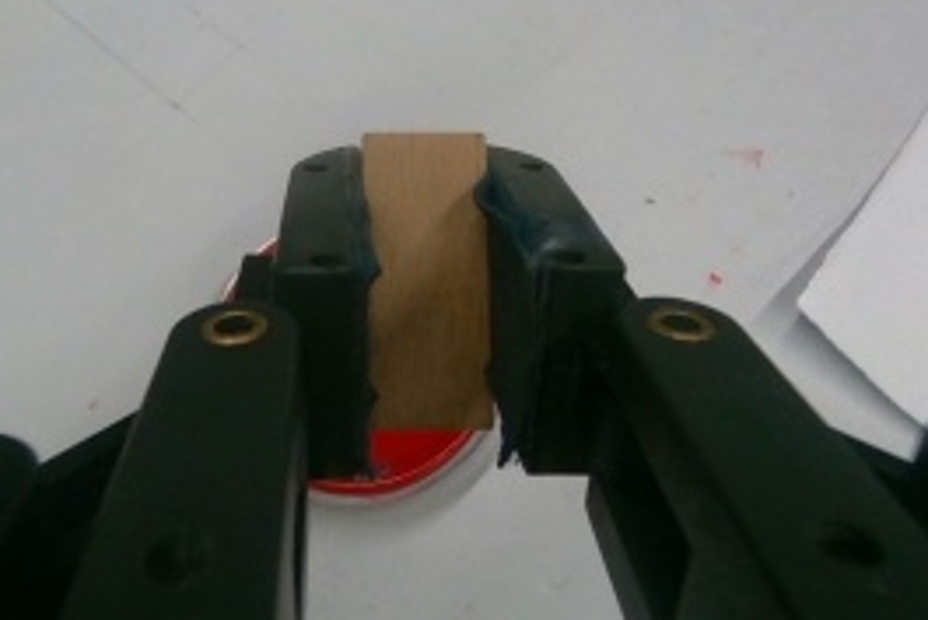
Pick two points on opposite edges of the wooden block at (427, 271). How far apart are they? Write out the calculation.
Physical size ≈ 3.9 cm
Endpoints: (424, 133), (432, 423)
Apparent size = √((432 - 424)² + (423 - 133)²) = 290 px
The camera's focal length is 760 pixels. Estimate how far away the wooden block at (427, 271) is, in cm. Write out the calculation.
Distance = focal length · physical size / apparent size = 760 · 3.9 / 290 = 10.2 cm
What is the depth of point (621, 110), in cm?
24.0
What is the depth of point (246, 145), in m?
0.24
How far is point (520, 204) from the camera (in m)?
0.10
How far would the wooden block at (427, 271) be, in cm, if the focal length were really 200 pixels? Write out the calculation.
Distance = focal length · physical size / apparent size = 200 · 3.9 / 290 = 2.7 cm
